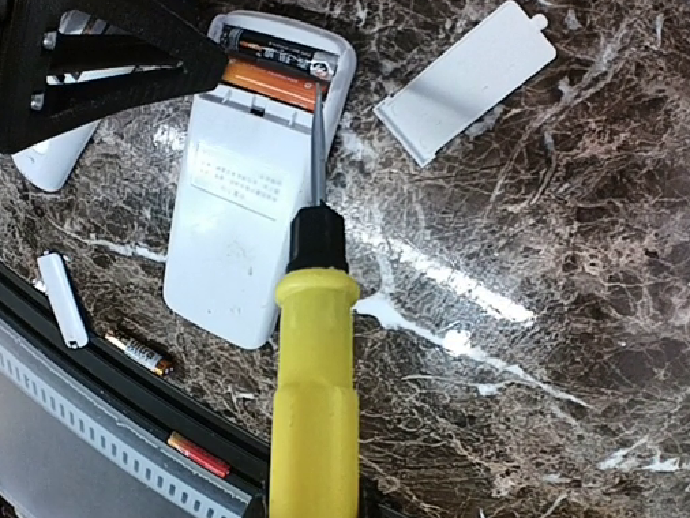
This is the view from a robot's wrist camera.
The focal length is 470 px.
### How much distance separates the camera from the point at (516,315)?
17.2 centimetres

### What distance separates the point at (315,356) from the camera?
8.9 centimetres

### what is distance between the point at (502,156) and the point at (516,315)
6.1 centimetres

### Calculate the distance from the point at (664,237) to the point at (53,372).
36.8 centimetres

